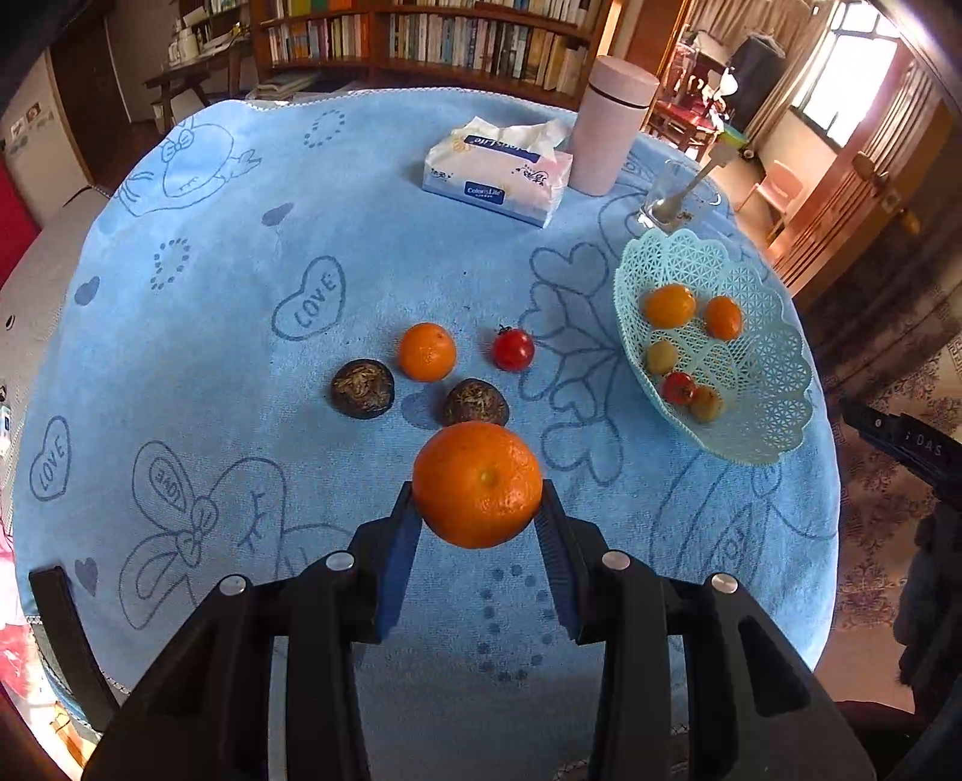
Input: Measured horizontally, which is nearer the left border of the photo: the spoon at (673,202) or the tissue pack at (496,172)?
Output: the tissue pack
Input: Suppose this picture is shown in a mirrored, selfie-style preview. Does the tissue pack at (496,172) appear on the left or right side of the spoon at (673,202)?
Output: right
